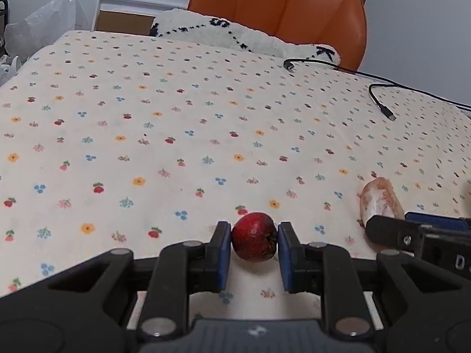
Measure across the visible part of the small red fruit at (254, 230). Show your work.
Actual size ≈ 2.4 cm
Edges: (254, 212), (254, 262)
Size in pixels = 262 − 212 = 50 px
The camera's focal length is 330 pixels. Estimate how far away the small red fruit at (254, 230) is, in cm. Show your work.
Depth = focal length × actual size / size in pixels = 330 × 2.4 / 50 = 15.8 cm
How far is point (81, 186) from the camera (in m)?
0.179
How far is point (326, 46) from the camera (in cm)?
81.2
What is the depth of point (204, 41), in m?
0.745
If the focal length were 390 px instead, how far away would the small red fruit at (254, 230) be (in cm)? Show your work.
Depth = focal length × actual size / size in pixels = 390 × 2.4 / 50 = 18.7 cm
